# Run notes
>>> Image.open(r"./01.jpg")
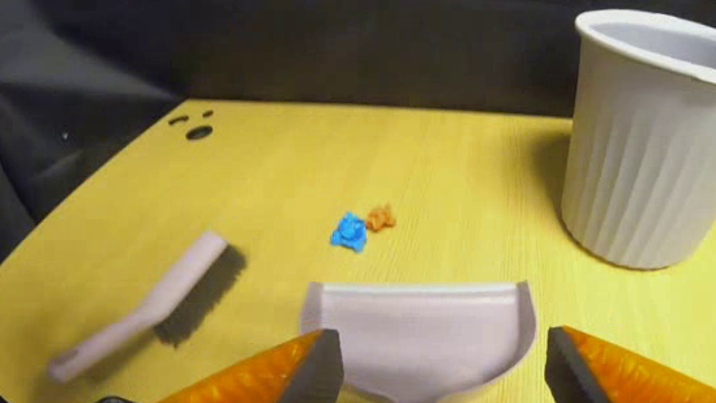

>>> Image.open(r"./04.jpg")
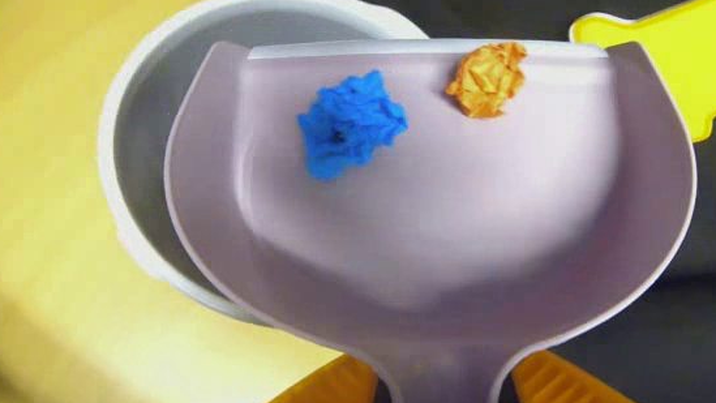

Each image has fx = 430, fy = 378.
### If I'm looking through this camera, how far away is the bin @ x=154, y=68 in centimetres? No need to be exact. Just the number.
24

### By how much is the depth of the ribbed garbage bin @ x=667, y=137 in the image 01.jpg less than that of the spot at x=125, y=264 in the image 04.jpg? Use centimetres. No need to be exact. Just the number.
14

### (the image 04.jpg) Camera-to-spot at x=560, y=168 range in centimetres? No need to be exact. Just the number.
16

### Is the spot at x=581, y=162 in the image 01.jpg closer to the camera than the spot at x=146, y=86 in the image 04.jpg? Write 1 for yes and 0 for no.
0

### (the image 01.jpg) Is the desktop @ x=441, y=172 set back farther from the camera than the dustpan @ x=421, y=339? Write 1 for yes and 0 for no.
1

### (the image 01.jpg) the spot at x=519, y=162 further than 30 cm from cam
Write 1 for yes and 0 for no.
1

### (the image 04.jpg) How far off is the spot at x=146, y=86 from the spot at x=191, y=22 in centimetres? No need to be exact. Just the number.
5

